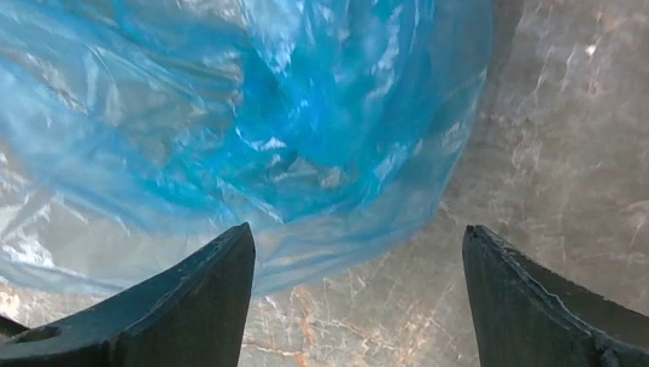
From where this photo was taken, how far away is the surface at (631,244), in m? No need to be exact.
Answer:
0.18 m.
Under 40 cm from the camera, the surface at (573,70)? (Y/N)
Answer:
Y.
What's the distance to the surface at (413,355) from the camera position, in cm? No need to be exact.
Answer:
20 cm.
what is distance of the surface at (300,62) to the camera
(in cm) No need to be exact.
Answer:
18 cm.
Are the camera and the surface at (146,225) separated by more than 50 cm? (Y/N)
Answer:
N.
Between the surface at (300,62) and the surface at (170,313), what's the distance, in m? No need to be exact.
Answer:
0.11 m.
